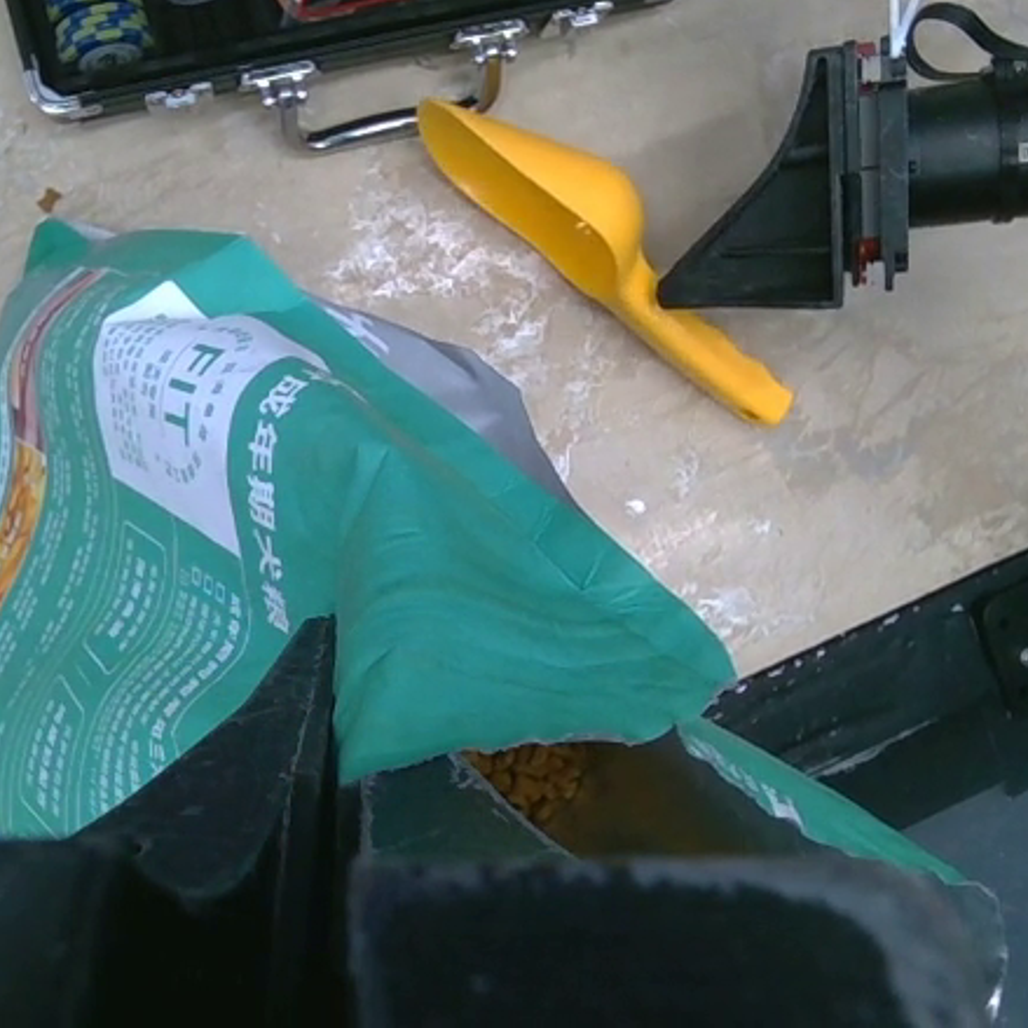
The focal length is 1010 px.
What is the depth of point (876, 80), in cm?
37.8
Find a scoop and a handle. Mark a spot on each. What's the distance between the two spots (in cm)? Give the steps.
Scoop: pixel (556, 195), depth: about 43.4 cm
Handle: pixel (485, 43), depth: about 44.0 cm
Gap in the image plane: about 7.5 cm
Depth gap = 44.0 - 43.4 = 0.6 cm
Distance = sqrt(gap in the image plane^2 + depth gap^2) = sqrt(7.5^2 + 0.6^2) = 7.5 cm
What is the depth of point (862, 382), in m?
0.52
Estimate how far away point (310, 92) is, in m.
0.46
